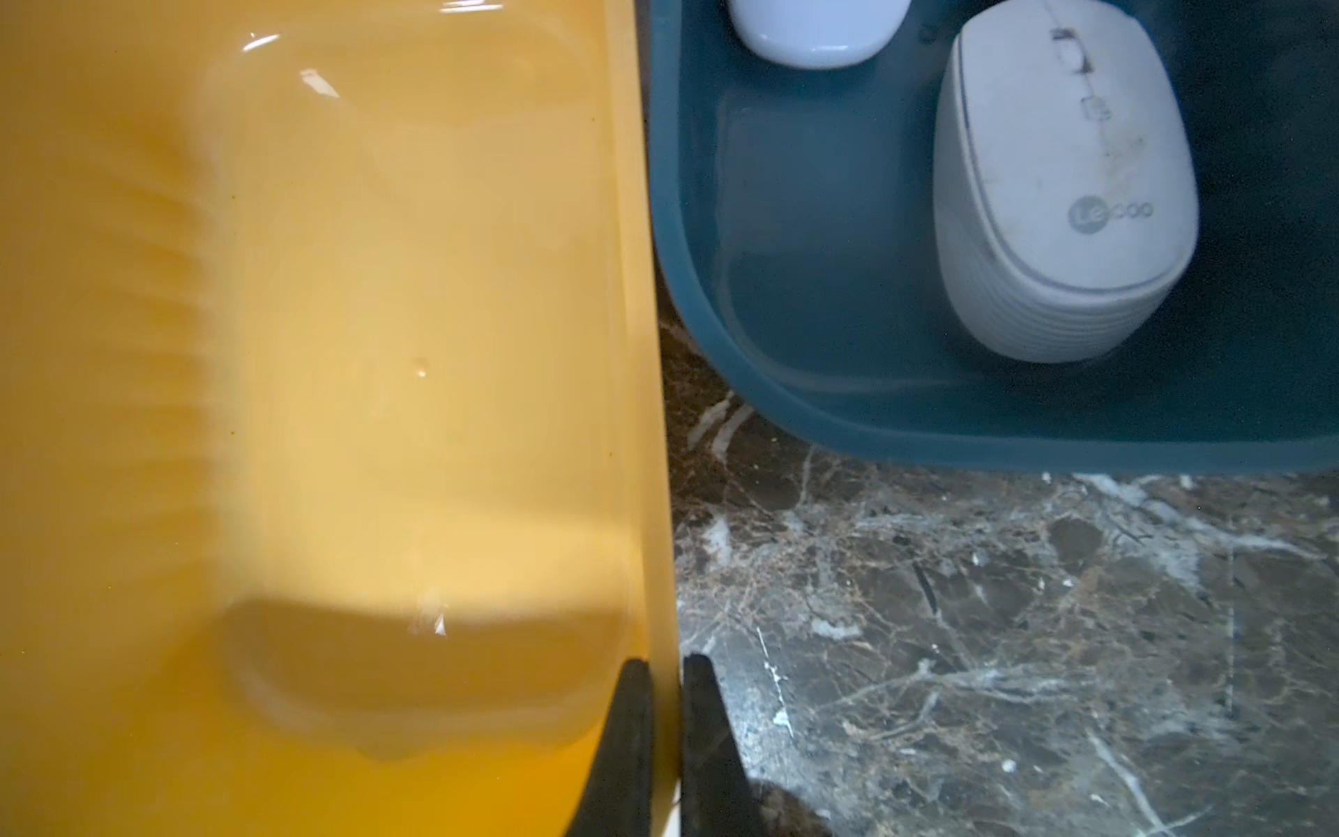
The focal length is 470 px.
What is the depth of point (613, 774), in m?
0.065
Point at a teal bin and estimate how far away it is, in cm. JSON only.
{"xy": [792, 216], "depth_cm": 15.2}
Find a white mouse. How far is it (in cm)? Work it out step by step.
Location: (802, 33)
Edge pixels: (738, 34), (893, 34)
Size in pixels = 893 - 738 = 155 px
Actual size ≈ 4.6 cm
Depth = focal length · actual size / size in pixels = 470 · 4.6 / 155 = 13.9 cm
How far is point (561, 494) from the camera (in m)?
0.151
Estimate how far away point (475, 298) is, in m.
0.152
